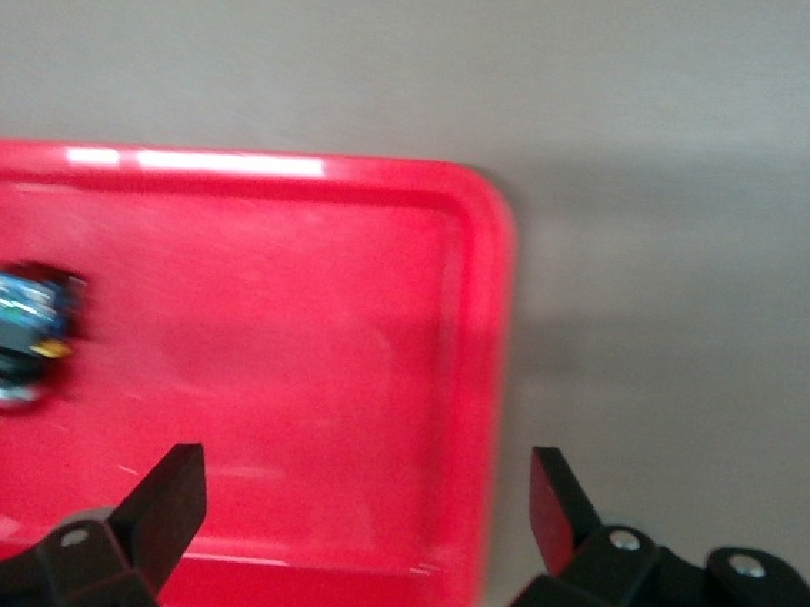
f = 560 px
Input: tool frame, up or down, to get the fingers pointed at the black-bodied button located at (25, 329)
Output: up
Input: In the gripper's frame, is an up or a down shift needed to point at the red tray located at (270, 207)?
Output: up
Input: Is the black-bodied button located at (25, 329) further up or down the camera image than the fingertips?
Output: up
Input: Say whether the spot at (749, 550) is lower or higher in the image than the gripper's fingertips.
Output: lower
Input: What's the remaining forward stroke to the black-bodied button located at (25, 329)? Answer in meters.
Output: 0.112 meters
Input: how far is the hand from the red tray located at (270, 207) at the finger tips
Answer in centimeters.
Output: 16.5 centimeters
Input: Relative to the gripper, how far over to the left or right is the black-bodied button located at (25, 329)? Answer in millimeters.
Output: left: 179 millimeters
